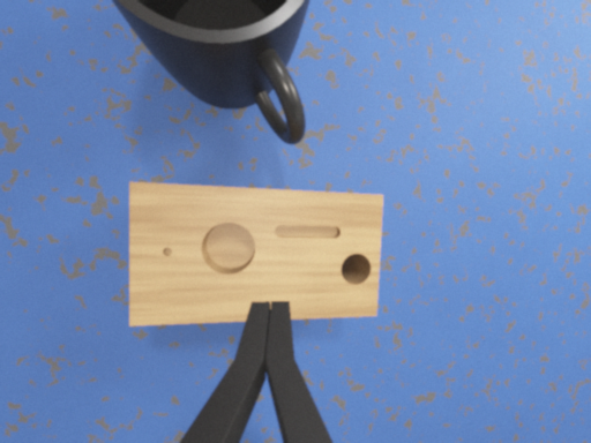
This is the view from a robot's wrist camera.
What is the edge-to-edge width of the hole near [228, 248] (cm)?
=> approx. 2.8 centimeters
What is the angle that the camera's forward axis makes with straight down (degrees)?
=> approx. 10 degrees
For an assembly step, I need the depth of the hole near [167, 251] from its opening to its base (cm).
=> approx. 0.4 centimeters
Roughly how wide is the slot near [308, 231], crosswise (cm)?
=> approx. 0.7 centimeters
